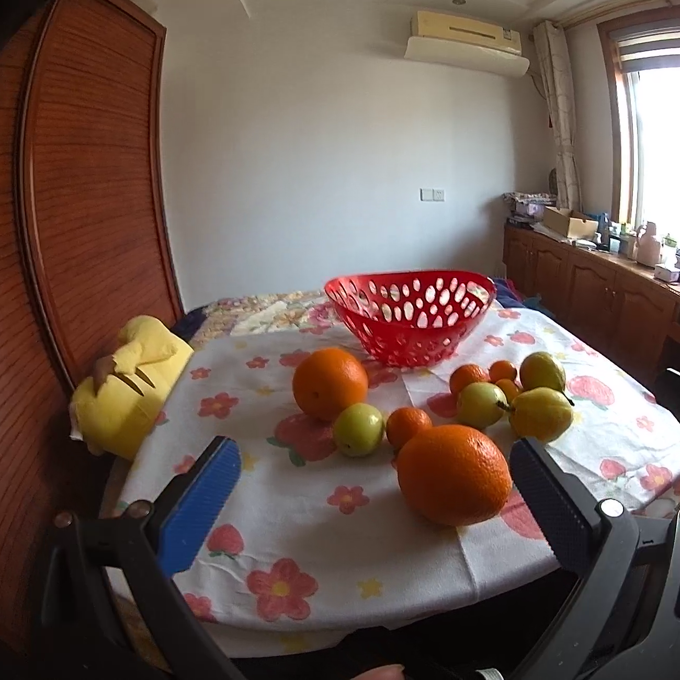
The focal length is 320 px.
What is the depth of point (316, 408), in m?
0.319
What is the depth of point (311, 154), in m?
1.803
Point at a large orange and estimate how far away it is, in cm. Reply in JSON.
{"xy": [453, 478], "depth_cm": 20.3}
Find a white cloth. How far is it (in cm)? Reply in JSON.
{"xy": [317, 551], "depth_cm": 21.3}
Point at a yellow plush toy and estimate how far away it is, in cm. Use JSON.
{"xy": [113, 409], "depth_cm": 43.8}
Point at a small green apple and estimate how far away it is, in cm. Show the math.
Location: (360, 426)
Edges: (358, 403), (358, 456)
Size in pixels = 456 − 403 = 53 px
Physical size ≈ 5.1 cm
Distance from the camera = focal length × physical size / size in pixels = 320 × 5.1 / 53 = 30.8 cm
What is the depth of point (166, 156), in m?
1.579
